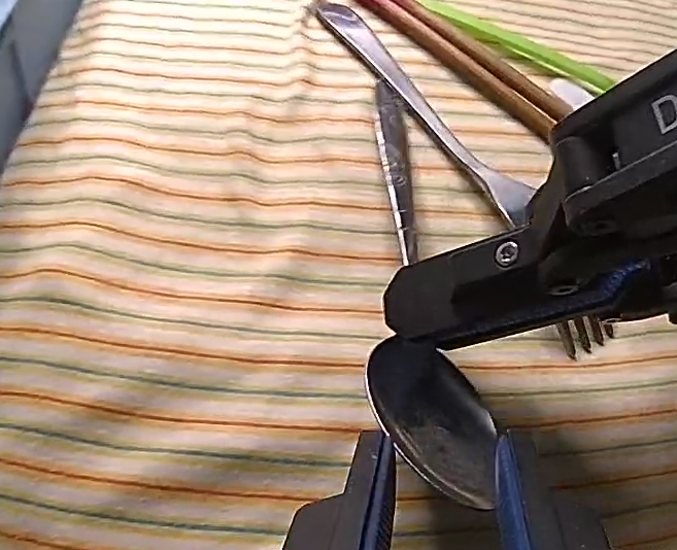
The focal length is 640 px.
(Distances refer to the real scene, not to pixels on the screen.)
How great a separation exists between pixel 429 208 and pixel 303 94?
0.07m

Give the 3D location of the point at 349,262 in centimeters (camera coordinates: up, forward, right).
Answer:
(0.4, 19.0, 0.3)

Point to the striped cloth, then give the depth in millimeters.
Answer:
(170, 322), 171 millimeters

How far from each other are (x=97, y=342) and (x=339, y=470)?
0.07m

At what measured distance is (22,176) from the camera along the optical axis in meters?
0.20

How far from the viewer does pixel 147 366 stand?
0.16 metres

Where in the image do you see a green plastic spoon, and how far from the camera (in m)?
(510,44), 0.247 m

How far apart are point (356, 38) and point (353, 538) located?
8.19 inches

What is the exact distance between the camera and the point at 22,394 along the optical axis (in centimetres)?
15.3

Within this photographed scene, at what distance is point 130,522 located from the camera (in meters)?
0.14

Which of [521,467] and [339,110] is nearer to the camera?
[521,467]

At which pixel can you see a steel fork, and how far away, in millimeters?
[428, 106], 229 millimeters

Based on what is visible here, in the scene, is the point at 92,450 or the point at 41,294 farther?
the point at 41,294

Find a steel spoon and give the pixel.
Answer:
(433,425)

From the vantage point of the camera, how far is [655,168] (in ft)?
0.27

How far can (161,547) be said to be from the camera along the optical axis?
5.46 inches

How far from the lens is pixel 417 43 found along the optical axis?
0.25 meters

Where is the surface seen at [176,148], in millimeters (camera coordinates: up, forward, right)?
(42, 209, -56)

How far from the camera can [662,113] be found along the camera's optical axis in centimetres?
8.3

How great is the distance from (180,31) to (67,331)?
5.48 inches

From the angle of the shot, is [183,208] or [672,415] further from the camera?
[183,208]
